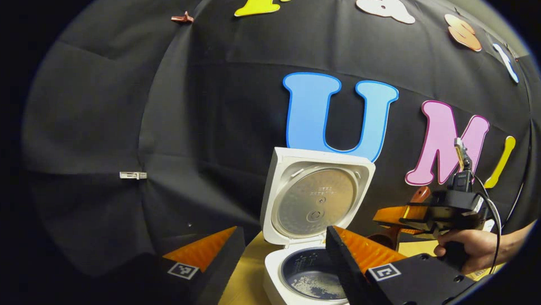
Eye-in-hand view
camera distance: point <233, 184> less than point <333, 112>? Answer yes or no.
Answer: No.
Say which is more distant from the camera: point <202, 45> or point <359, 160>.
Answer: point <202, 45>
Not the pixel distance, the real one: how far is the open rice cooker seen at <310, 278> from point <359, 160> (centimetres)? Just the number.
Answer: 36.8
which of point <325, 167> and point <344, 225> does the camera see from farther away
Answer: point <344, 225>
